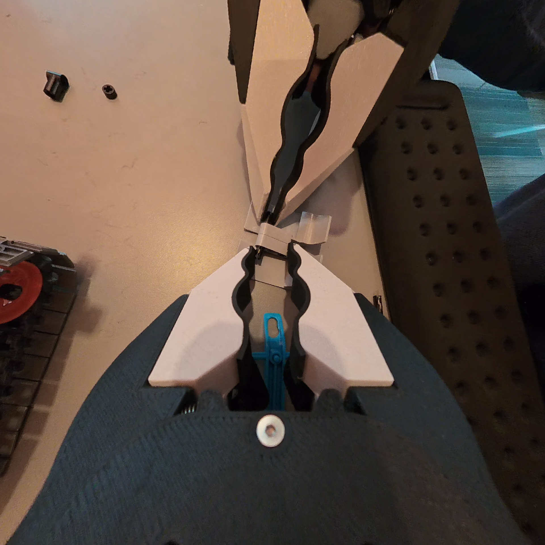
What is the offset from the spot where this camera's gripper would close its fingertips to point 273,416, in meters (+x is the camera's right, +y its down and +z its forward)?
(0.000, 0.048, -0.100)

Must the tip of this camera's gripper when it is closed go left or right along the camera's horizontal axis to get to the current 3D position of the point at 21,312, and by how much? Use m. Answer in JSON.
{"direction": "left", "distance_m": 0.126}

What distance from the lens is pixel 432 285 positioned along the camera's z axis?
0.157m

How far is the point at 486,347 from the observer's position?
15.6cm

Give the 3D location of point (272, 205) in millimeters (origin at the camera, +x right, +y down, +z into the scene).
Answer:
(0, -47, 161)

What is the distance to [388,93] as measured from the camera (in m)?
0.106

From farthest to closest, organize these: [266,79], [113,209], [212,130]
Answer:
[212,130], [113,209], [266,79]

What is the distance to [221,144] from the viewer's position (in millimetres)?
166

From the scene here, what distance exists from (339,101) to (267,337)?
13.2 cm

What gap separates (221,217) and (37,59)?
158 mm

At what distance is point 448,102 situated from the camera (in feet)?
0.618

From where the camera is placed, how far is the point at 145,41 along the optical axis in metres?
0.167

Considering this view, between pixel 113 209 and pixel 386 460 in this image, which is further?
pixel 113 209

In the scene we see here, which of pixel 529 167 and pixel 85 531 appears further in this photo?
pixel 529 167

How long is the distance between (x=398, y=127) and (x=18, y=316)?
0.890 ft

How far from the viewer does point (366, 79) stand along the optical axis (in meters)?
0.104

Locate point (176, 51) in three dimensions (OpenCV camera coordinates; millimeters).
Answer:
(-71, -165, 171)

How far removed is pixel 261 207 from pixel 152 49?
0.149m

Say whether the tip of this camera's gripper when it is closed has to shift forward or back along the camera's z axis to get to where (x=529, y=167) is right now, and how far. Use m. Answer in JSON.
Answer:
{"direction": "forward", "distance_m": 1.625}

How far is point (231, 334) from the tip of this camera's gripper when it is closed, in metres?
0.085

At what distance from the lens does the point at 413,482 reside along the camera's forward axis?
42 millimetres

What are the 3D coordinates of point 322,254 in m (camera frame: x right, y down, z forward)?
(0.037, -0.013, 0.166)

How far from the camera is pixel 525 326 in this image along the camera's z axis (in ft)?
0.552

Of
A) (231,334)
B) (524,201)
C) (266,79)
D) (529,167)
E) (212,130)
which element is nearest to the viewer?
(231,334)

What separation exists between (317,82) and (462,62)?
0.214 meters

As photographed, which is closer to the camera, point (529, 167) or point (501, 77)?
point (501, 77)

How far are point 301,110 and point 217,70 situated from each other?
7.0cm
